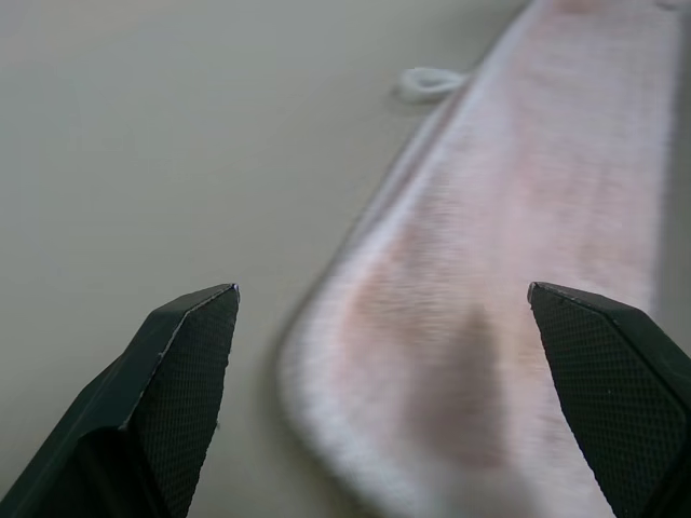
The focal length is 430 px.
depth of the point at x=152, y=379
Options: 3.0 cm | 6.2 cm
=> 6.2 cm
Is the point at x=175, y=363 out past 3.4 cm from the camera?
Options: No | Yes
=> Yes
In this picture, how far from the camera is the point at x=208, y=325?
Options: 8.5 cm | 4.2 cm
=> 8.5 cm
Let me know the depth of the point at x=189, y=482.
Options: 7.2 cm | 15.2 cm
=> 7.2 cm
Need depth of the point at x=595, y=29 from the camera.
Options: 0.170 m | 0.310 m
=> 0.310 m
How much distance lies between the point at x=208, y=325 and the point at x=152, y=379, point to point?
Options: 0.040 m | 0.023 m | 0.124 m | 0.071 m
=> 0.023 m
